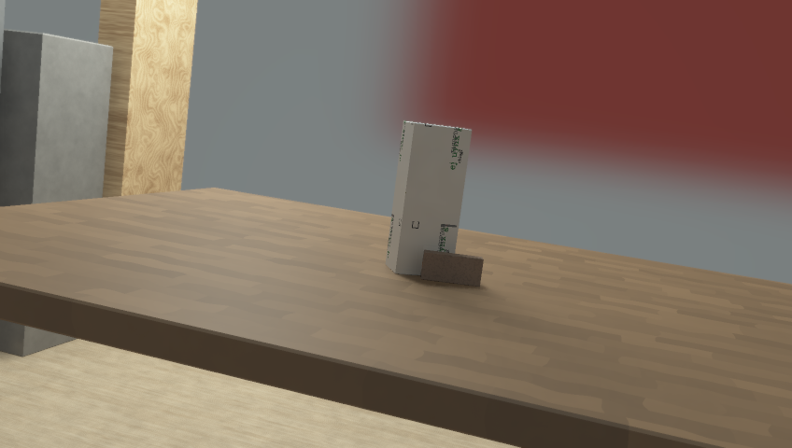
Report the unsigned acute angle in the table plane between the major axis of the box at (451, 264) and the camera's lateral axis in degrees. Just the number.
0
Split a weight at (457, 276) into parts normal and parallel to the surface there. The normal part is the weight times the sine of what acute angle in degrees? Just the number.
0
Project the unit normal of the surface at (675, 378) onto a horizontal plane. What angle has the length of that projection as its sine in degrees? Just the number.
0
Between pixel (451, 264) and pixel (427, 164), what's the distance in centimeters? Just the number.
10.8
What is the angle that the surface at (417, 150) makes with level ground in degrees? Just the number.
90
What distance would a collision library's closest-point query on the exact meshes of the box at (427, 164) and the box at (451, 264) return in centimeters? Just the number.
0.5
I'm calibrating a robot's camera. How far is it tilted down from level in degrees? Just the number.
8
